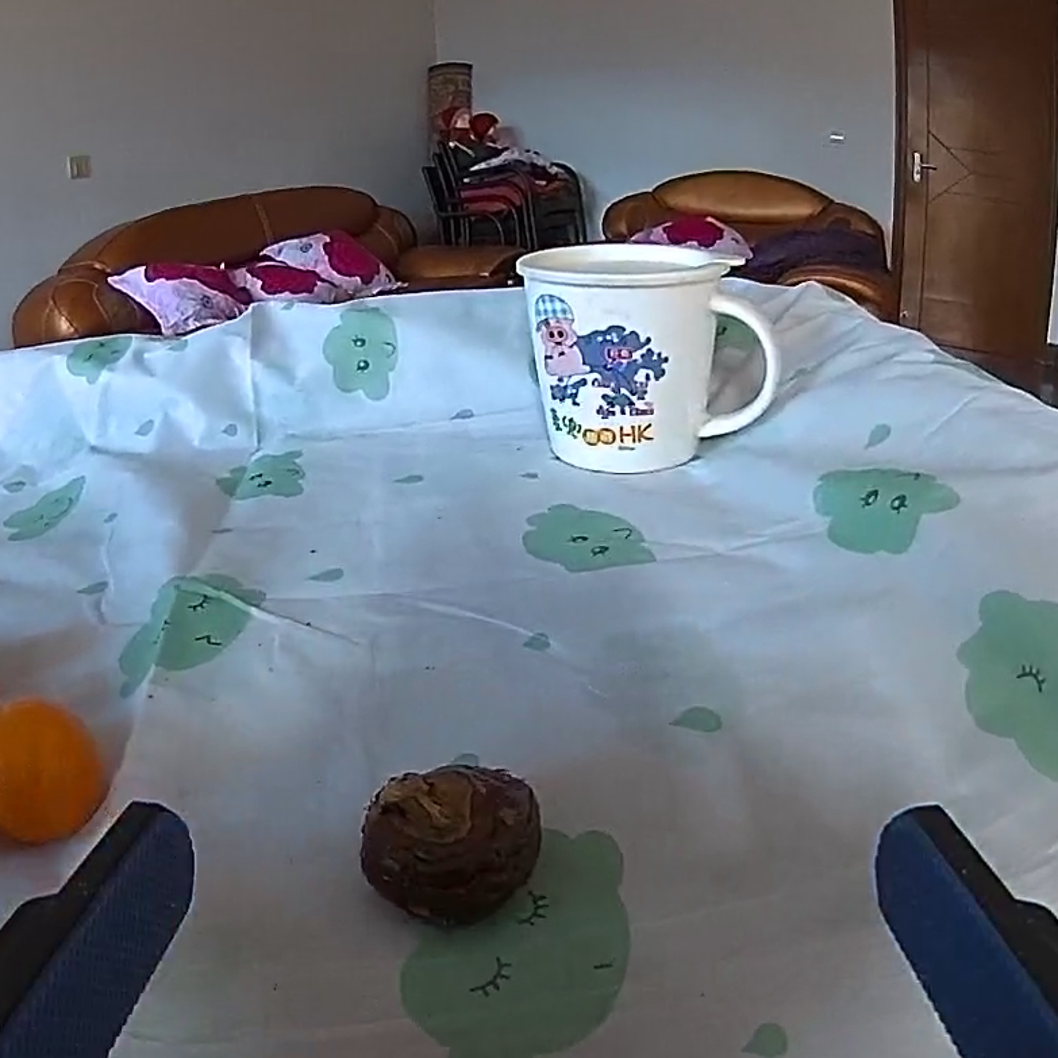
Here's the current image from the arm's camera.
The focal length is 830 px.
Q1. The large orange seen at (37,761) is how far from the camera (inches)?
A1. 6.8

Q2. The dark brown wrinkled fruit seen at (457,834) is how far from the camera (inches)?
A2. 6.3

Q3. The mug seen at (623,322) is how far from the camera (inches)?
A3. 13.5

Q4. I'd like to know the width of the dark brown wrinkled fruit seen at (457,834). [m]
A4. 0.037

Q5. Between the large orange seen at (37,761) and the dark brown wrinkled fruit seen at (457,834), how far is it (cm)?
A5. 10.6

